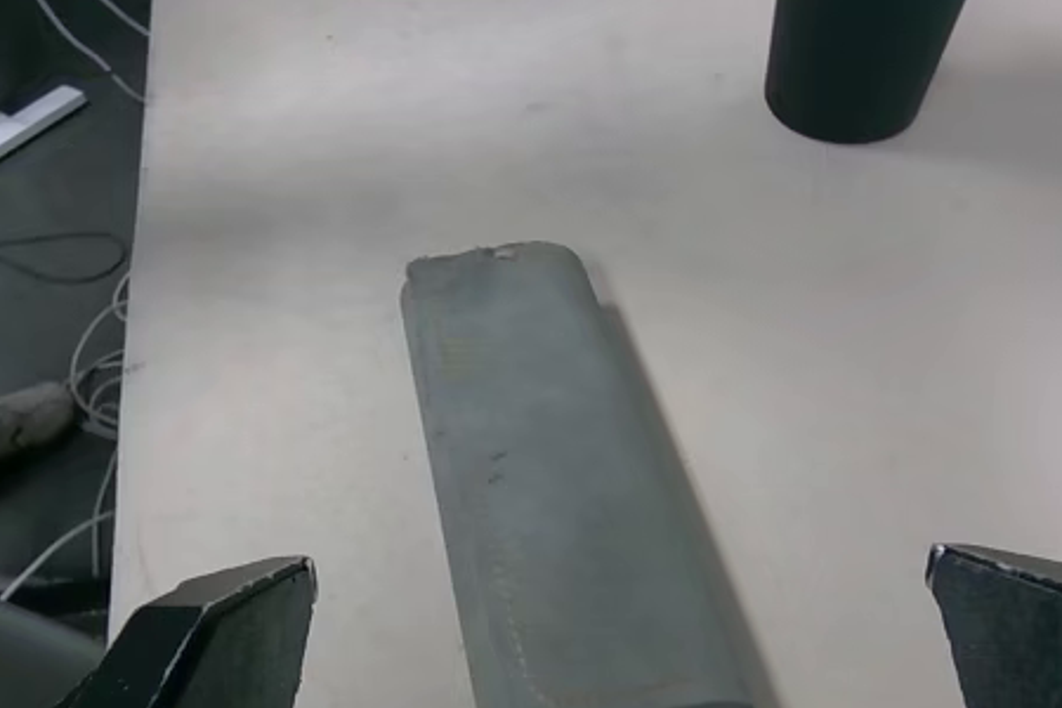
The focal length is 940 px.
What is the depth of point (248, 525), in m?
0.248
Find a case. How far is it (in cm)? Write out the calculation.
Position in the image: (565, 525)
Edges: (443, 530), (688, 481)
Span in the image = √((688 − 443)² + (530 − 481)²) = 250 px
Real span ≈ 6.5 cm
Distance from the camera = focal length × real span / span in the image = 940 × 6.5 / 250 = 24.4 cm
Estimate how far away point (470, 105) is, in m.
0.353
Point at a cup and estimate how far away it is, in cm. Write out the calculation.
Position in the image: (862, 15)
Edges: (776, 14), (946, 37)
Span in the image = √((946 − 776)² + (37 − 14)²) = 172 px
Real span ≈ 5.8 cm
Distance from the camera = focal length × real span / span in the image = 940 × 5.8 / 172 = 31.7 cm
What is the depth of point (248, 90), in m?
0.369
